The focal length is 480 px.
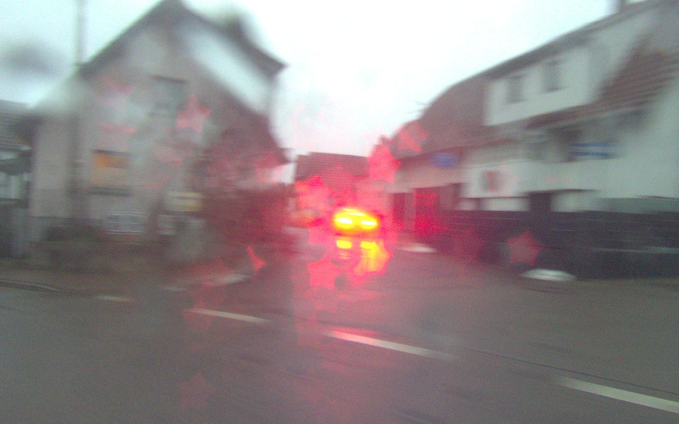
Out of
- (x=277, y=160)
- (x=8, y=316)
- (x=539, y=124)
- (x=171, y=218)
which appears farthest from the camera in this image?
(x=539, y=124)

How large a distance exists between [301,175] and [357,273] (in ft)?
117

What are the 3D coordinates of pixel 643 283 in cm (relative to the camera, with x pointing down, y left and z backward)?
(146, -642, -985)

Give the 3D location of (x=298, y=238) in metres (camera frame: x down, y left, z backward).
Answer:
(0.78, 1.25, -14.80)

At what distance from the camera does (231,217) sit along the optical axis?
13332 mm

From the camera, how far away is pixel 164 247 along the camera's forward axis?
12171 millimetres

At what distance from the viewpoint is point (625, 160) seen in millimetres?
9844

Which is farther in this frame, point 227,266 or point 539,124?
point 539,124

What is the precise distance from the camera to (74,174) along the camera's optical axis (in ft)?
51.1

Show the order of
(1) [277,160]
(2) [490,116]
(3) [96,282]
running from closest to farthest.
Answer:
(3) [96,282] < (1) [277,160] < (2) [490,116]

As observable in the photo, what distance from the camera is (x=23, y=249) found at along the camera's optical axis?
1539 cm

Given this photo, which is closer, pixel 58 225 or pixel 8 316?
pixel 8 316

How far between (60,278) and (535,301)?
11135 mm

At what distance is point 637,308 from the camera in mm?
7491

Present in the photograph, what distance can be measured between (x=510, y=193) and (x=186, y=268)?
34.1 feet

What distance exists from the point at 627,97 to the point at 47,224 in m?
16.5

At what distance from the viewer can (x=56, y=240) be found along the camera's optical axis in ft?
46.5

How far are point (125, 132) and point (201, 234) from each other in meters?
5.95

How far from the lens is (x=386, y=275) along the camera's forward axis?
1104 cm

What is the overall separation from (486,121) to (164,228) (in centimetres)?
1404

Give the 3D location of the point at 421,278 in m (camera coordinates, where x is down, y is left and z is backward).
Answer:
(1.44, -1.83, -10.56)

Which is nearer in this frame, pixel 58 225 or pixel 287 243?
pixel 287 243

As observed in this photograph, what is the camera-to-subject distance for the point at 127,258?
476 inches
